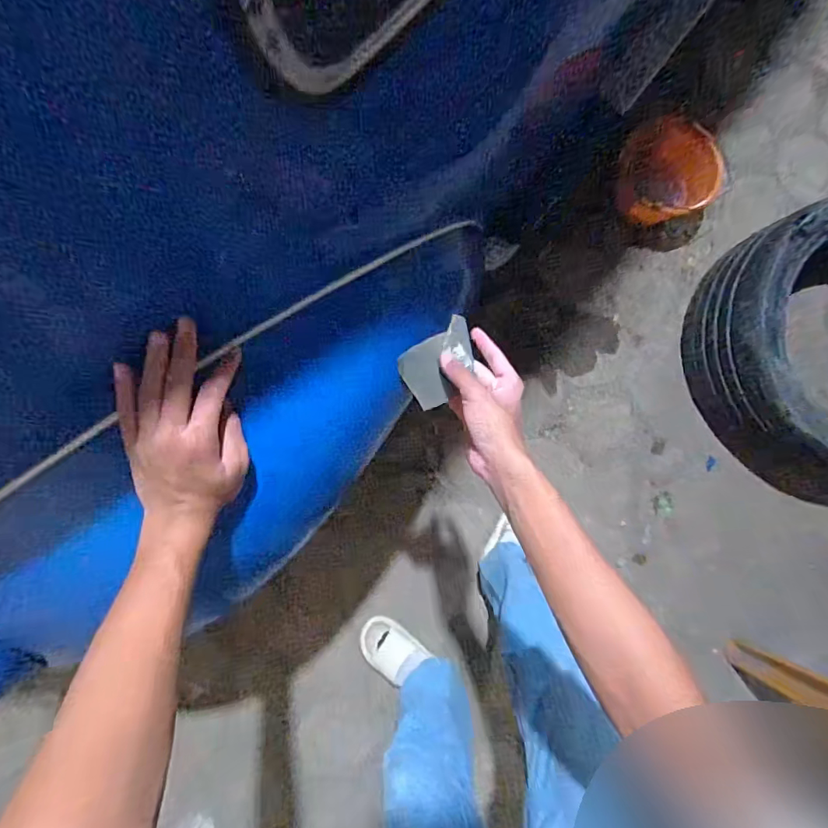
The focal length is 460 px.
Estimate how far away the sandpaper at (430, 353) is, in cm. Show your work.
Endpoints: (400, 377), (467, 326)
Real size ~ 9.5 cm
Size in the image = sqrt((467 - 400)**2 + (377 - 326)**2) = 84 px
Distance from the camera = focal length * real size / size in the image = 460 * 9.5 / 84 = 52.0 cm
